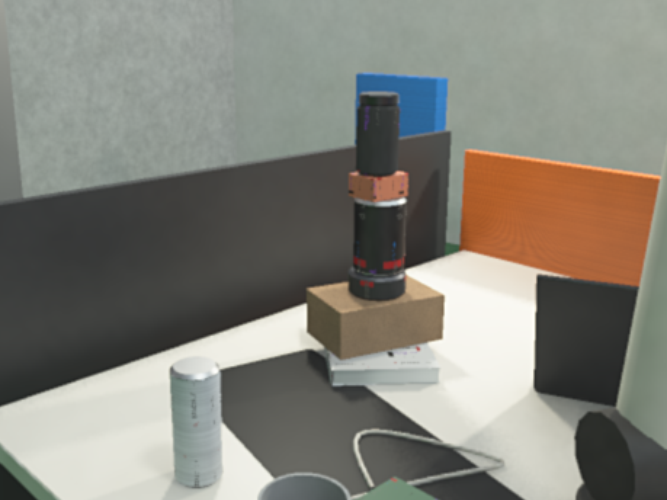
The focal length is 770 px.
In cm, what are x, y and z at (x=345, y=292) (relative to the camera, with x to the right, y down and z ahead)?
(1.7, 6.3, 114.9)

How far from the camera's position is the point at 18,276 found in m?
1.039

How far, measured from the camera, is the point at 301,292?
1451 millimetres

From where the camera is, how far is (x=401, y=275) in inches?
44.30

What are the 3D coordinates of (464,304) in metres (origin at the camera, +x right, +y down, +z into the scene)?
(0.230, 0.096, 1.383)

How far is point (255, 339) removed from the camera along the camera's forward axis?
1220mm

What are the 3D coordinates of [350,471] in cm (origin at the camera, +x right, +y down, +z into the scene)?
(1.9, 24.7, 87.0)

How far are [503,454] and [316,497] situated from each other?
1.073 ft

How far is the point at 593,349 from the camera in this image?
979mm

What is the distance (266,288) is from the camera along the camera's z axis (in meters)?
1.384

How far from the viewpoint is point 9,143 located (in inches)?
72.24

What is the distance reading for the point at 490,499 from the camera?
0.828m

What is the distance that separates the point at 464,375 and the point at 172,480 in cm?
45.3

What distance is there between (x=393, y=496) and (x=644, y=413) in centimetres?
23.5

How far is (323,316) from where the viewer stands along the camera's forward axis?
1124 mm
